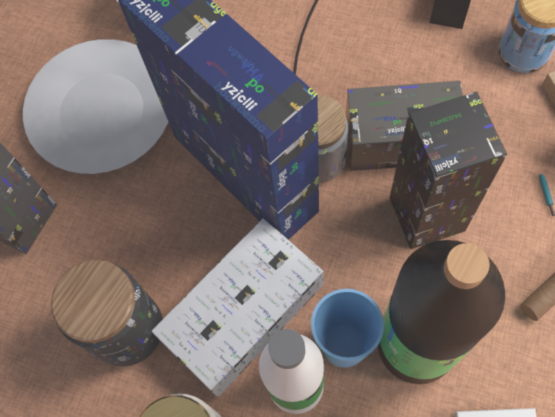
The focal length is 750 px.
Estimate the camera's range to the cup at (347, 326).
83.4 centimetres

The plate at (94, 108) vs the box at (232, 106), which is nearer the lens?
the box

If I drew a straight line from the plate at (94, 108) to the cup at (347, 326), how long would it be?
42.4 centimetres

Need the closer of the spot at (495, 307) and the spot at (397, 206) to the camera.
the spot at (495, 307)

